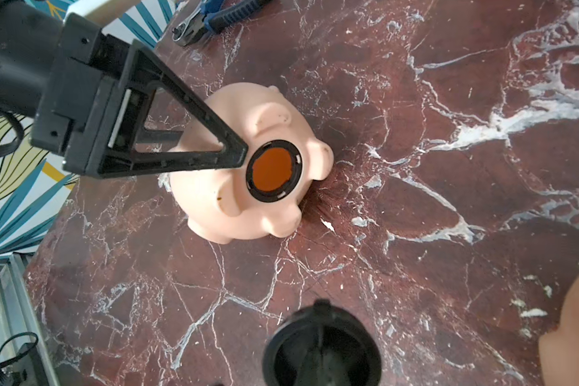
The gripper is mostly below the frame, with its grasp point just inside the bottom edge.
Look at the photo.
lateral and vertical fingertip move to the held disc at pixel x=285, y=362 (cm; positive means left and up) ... (1.1, 0.1)
